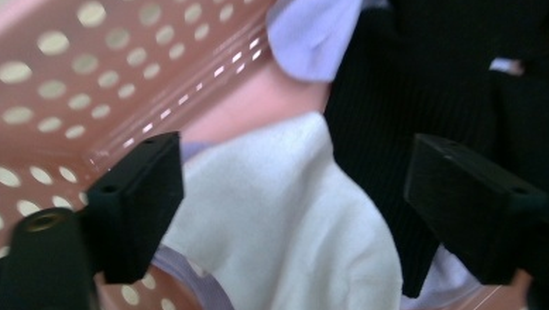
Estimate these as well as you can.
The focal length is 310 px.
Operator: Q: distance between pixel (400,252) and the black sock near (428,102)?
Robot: Straight line: 2.8 in.
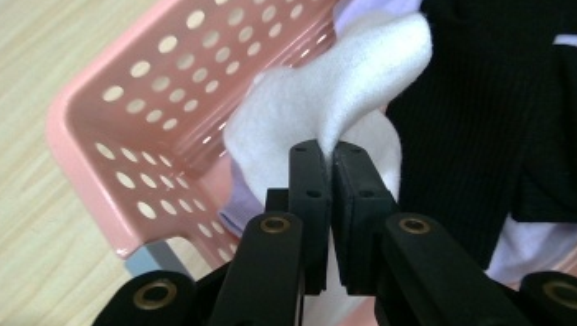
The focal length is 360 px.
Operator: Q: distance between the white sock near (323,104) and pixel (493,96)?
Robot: Straight line: 3.5 in.
